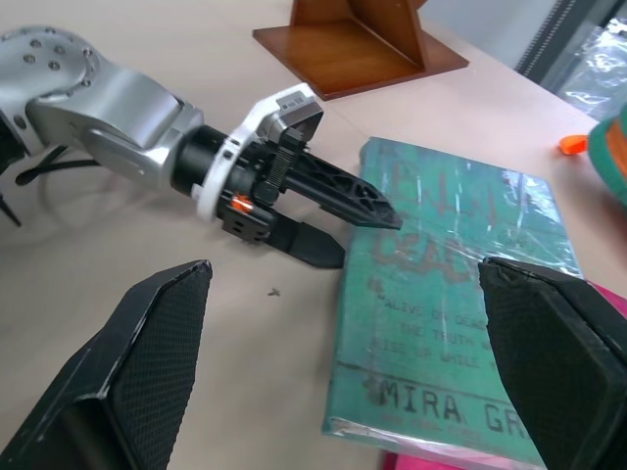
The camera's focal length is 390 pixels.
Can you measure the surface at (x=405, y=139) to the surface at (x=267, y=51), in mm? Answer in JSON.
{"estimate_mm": 213}
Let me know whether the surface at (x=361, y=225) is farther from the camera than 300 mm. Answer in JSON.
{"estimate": false}
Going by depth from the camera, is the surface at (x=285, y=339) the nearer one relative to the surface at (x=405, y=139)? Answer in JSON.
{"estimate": true}
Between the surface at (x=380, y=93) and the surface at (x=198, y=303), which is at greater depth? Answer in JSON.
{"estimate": "surface at (x=380, y=93)"}
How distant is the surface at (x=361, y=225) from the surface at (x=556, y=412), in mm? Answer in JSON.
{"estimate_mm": 192}
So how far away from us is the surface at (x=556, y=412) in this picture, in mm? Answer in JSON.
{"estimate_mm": 69}
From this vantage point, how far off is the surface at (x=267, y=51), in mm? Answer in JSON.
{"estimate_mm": 482}
